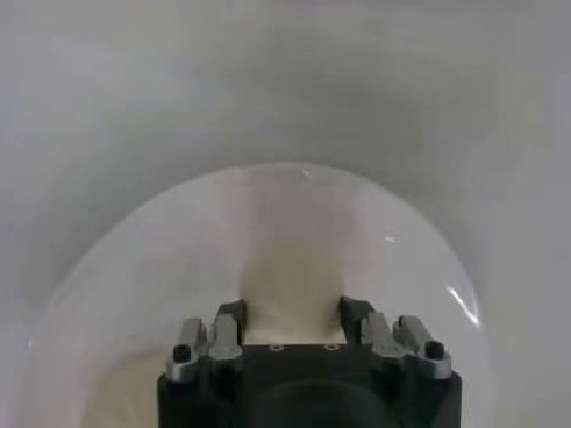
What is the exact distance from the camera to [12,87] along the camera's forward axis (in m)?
0.219

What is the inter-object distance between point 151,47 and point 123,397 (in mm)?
215

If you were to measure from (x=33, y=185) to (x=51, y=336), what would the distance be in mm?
88

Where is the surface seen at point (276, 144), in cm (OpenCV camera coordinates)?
(-0.6, -4.6, 25.7)

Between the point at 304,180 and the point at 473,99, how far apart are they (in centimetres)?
15.5

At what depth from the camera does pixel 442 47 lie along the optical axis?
286 mm

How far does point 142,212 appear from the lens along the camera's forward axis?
0.222 meters

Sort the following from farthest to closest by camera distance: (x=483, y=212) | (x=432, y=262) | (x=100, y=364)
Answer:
(x=483, y=212)
(x=432, y=262)
(x=100, y=364)

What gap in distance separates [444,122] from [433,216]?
2.78 inches

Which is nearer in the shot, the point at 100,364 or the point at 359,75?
the point at 100,364

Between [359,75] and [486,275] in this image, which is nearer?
[359,75]

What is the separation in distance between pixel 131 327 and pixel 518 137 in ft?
1.031

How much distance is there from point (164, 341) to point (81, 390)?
5.3cm

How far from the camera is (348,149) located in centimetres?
27.0

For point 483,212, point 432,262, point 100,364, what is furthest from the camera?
point 483,212

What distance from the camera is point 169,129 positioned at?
0.240 metres

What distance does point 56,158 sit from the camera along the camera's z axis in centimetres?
22.5

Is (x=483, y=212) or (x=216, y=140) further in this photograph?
(x=483, y=212)

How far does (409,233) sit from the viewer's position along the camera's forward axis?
0.264 m

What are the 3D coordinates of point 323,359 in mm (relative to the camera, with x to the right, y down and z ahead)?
(16, 59, 155)

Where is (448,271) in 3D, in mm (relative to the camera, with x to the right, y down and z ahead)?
(114, 41, 271)

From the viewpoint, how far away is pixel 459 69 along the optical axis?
0.951 ft

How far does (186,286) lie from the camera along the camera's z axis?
238mm
